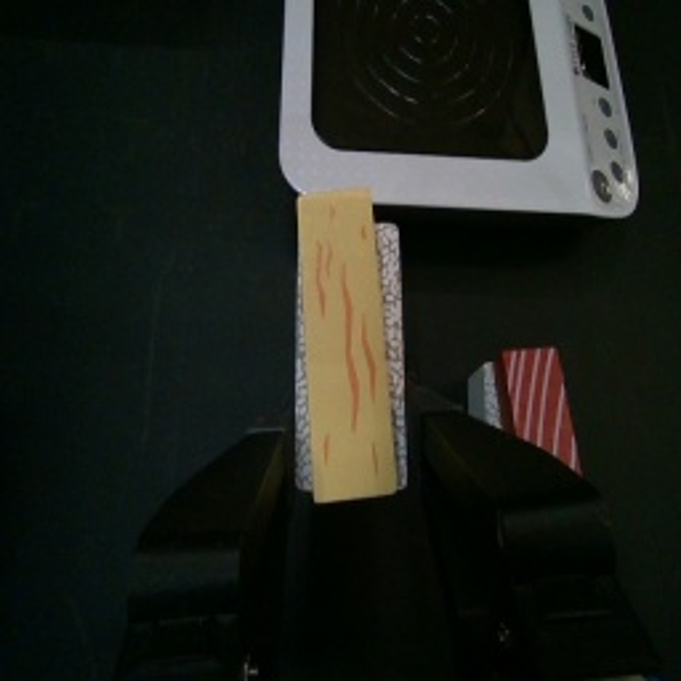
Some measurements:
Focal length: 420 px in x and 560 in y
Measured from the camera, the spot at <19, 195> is 7.1 inches away.
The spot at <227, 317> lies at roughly 6.8 inches from the camera.
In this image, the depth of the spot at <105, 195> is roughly 7.2 inches.
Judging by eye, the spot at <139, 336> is 6.7 inches from the camera.
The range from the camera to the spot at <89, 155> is 7.3 inches.
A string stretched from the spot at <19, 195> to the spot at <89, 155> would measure 1.2 inches.
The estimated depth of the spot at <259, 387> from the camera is 6.6 inches.
